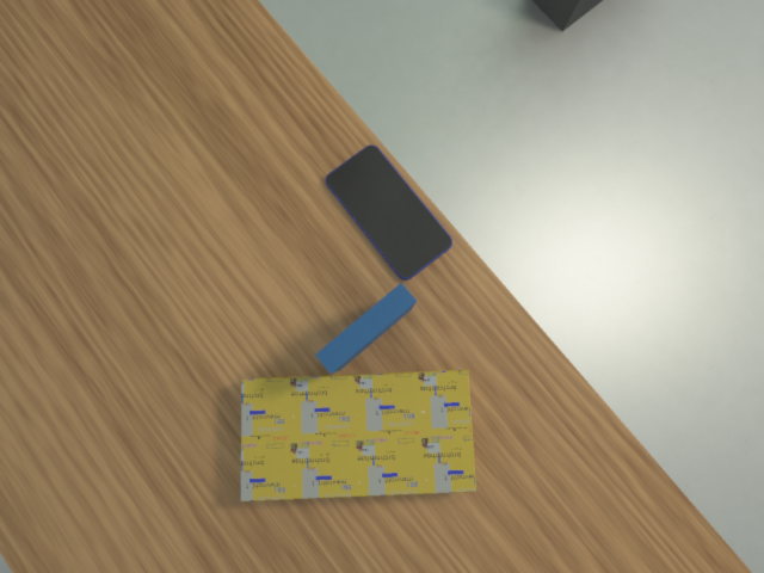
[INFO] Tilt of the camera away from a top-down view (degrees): 9
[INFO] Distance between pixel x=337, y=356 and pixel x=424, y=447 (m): 0.140
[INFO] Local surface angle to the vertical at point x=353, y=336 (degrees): 90
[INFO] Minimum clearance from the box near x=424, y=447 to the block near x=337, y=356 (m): 0.004
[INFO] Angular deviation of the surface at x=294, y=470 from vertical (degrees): 90
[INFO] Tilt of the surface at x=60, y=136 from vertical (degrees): 90
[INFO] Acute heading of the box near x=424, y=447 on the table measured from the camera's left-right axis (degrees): 2
